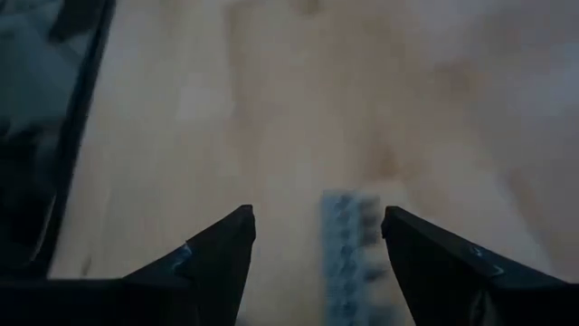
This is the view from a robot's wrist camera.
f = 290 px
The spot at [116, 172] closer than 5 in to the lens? No.
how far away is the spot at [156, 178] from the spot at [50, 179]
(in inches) About 3.2 in.
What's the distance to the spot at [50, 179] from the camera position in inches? About 7.8 in.
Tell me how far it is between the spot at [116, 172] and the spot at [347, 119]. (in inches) About 6.0 in.
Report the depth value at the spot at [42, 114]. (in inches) About 9.1 in.
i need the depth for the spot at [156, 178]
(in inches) About 7.2 in.
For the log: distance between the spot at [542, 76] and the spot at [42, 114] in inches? About 13.7 in.
